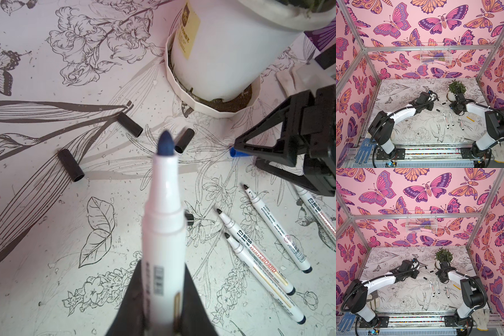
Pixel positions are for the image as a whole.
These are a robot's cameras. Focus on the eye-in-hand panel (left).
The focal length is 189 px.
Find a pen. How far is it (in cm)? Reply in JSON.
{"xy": [164, 221], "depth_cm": 5.5}
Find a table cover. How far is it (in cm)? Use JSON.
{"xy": [19, 233], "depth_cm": 18.5}
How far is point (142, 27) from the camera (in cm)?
31.0
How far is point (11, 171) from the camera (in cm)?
19.9
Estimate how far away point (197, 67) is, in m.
0.249
